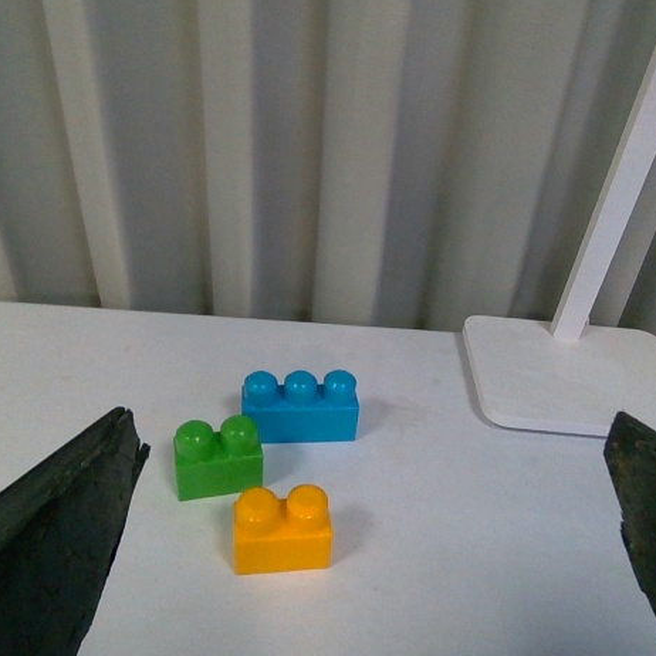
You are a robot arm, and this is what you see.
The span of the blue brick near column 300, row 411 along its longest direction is 9.6 centimetres.
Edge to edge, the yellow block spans 6.2 centimetres.
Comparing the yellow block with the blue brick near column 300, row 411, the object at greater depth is the blue brick.
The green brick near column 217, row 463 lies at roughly 41.5 centimetres from the camera.
